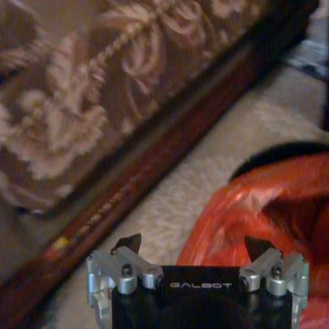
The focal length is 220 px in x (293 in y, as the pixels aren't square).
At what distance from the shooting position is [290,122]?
0.834 m

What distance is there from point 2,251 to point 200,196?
55.4 centimetres

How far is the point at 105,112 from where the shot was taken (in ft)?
1.832

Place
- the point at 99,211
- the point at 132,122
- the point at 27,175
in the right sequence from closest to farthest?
1. the point at 27,175
2. the point at 132,122
3. the point at 99,211

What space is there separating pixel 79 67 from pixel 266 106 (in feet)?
2.568

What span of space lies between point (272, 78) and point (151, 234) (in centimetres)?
86.2

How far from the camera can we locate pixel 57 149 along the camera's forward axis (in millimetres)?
512

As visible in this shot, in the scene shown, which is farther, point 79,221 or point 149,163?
point 149,163

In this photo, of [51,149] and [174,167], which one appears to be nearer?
[51,149]

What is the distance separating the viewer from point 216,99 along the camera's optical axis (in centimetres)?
87.6

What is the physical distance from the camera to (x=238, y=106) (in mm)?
1044

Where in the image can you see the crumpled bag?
(316, 225)

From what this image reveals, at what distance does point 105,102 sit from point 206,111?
1.401 feet

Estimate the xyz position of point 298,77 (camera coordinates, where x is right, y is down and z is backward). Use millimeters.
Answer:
(643, -315, -1019)

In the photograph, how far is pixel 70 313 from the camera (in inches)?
26.27

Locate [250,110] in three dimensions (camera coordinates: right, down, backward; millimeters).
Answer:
(394, -185, -990)

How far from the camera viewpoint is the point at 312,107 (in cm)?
83.5

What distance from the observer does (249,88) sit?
1.118 m
